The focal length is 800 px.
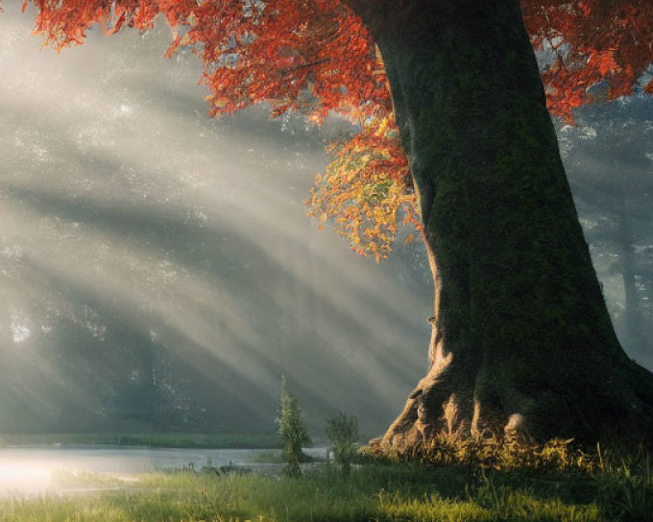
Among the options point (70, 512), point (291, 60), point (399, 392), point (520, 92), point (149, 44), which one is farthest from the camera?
point (399, 392)

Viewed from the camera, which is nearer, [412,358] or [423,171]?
[423,171]

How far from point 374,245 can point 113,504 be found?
943 centimetres

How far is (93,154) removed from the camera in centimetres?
3289

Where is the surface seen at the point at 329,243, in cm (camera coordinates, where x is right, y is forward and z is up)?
(14, 3764, 83)

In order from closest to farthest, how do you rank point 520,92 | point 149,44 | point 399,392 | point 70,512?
point 70,512, point 520,92, point 149,44, point 399,392

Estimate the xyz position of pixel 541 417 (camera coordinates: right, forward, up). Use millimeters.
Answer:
(1653, 6305, -1215)

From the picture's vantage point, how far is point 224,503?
15.2 ft

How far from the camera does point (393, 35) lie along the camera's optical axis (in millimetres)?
8143

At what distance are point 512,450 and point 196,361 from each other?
3218cm

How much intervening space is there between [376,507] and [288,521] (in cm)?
51

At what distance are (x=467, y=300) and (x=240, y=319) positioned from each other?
3012cm

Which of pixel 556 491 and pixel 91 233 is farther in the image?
pixel 91 233

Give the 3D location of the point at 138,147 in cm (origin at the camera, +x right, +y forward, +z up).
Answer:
(-788, 3333, 478)

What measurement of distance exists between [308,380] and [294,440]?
96.9 ft

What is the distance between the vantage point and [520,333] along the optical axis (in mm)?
6811

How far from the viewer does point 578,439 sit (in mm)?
6190

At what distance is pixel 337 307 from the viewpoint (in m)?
41.0

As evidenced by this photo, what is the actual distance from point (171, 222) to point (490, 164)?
27670mm

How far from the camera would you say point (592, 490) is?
16.0 feet

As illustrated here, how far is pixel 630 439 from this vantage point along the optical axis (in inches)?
241

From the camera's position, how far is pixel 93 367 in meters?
38.1

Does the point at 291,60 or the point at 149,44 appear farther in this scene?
the point at 149,44
